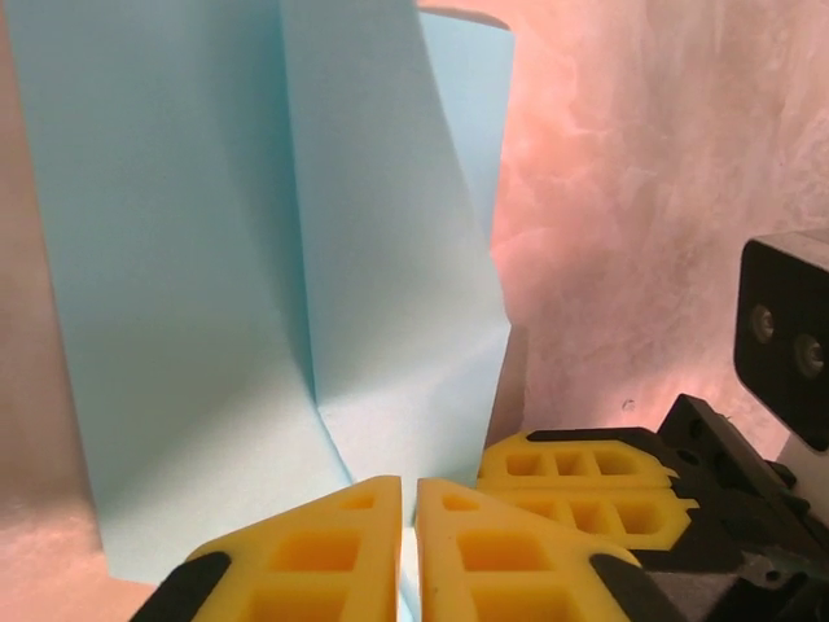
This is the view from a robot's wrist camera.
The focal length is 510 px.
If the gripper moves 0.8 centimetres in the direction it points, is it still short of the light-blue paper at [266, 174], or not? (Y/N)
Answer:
Y
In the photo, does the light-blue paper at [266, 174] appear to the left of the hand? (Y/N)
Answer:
Y
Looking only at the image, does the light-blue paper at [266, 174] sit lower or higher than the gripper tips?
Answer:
higher
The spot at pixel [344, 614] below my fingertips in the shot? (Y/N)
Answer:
Y
